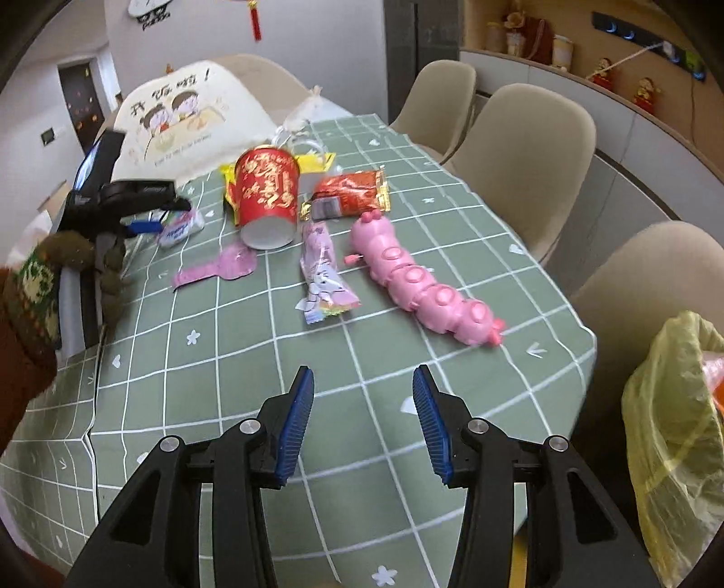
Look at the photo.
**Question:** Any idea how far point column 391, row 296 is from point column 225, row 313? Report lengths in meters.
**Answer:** Best guess: 0.133 m.

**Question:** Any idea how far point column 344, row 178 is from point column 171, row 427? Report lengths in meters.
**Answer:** Best guess: 0.275 m.

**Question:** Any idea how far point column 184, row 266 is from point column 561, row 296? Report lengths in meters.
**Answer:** Best guess: 0.365 m.

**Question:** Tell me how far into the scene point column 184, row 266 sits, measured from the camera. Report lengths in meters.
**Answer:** Roughly 0.248 m from the viewpoint.

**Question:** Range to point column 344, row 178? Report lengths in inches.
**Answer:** I'd estimate 10.6 in.

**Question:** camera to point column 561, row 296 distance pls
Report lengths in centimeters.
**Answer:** Depth: 19.9 cm.

